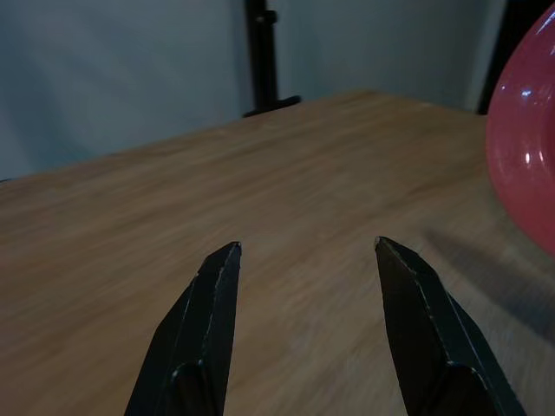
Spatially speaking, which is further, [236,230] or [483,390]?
[236,230]

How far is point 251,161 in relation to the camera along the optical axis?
1.681 ft

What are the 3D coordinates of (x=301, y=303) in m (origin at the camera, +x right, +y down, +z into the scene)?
(0.016, 0.074, 0.267)

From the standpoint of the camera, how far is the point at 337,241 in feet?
1.089

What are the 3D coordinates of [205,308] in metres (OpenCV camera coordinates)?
(-0.016, 0.022, 0.076)

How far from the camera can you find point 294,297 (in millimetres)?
273

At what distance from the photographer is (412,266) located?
0.288 ft

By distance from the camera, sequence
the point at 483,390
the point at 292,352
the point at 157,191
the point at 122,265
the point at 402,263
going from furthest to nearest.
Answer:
the point at 157,191
the point at 122,265
the point at 292,352
the point at 402,263
the point at 483,390

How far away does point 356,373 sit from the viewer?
0.715 ft

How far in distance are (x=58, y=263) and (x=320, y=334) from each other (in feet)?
0.838

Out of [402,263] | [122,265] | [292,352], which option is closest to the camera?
[402,263]

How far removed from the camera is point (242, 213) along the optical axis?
1.272 ft

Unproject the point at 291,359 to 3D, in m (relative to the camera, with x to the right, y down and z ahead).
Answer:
(0.008, 0.099, 0.228)

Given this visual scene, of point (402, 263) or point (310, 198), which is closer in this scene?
point (402, 263)

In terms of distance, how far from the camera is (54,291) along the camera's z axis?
29.8 centimetres

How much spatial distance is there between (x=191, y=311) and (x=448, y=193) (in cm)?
38.5

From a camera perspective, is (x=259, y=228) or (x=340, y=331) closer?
(x=340, y=331)

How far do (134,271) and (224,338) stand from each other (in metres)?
0.261

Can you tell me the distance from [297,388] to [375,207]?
0.723ft

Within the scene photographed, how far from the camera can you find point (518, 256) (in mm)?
298

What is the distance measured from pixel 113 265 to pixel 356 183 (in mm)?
283

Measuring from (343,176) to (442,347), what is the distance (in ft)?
1.287

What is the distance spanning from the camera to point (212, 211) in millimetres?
396
